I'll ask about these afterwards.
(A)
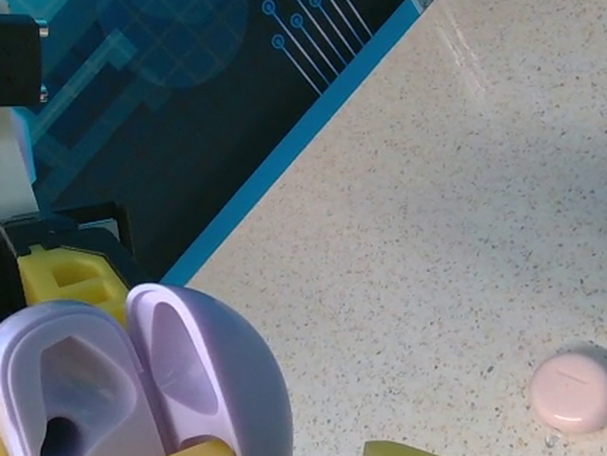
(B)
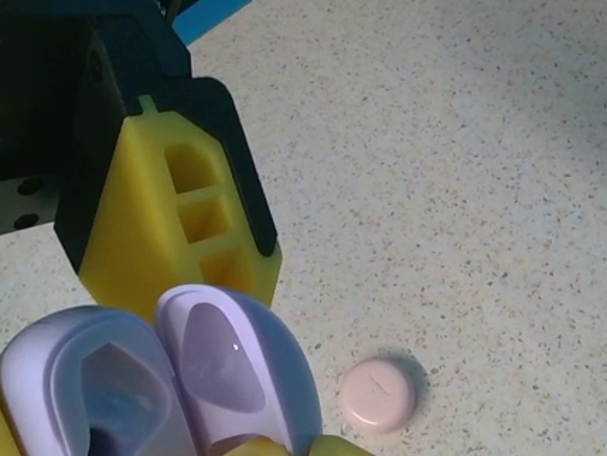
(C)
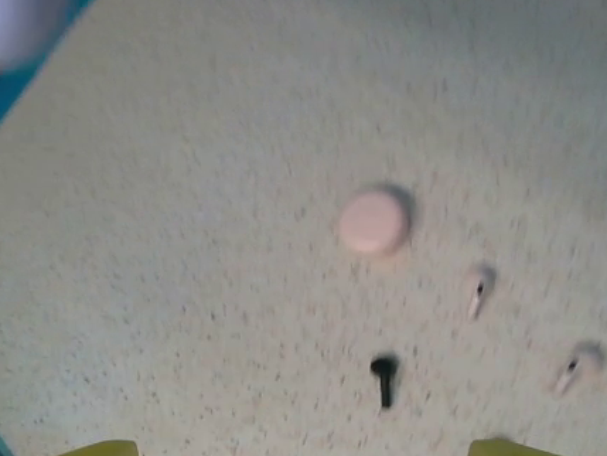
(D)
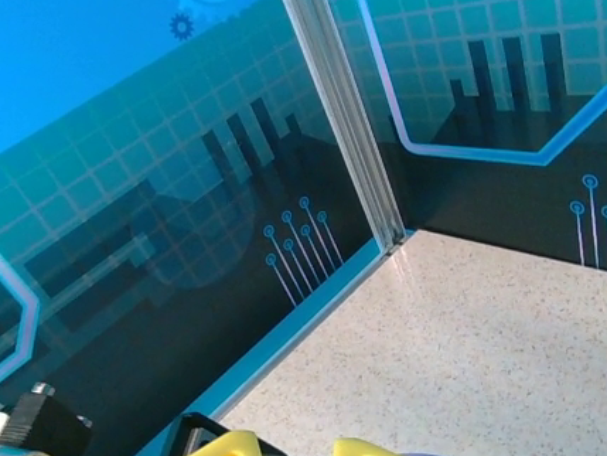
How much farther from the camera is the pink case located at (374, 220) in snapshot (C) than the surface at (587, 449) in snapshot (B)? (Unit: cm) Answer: 6.2
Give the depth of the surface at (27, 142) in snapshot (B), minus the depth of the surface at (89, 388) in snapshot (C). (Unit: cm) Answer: -31.9
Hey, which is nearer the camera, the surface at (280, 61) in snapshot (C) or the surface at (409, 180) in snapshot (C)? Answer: surface at (409, 180) in snapshot (C)
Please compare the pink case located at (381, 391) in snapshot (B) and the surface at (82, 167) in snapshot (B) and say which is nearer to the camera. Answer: surface at (82, 167) in snapshot (B)
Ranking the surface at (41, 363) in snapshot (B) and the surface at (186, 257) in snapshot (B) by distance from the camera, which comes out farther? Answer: surface at (186, 257) in snapshot (B)
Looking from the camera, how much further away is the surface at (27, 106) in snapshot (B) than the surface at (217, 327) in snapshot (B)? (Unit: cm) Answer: 2.7
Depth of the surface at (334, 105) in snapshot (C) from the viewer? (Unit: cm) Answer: 45.3
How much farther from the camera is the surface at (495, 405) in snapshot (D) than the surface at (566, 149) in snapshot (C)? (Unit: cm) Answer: 20.9
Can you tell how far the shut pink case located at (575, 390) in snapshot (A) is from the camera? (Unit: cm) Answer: 32.1
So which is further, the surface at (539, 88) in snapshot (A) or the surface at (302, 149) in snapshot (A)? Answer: surface at (302, 149) in snapshot (A)
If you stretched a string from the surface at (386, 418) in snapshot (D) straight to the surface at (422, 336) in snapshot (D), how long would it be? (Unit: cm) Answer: 12.8
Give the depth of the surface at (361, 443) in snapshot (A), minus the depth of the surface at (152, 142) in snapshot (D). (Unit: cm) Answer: -27.3
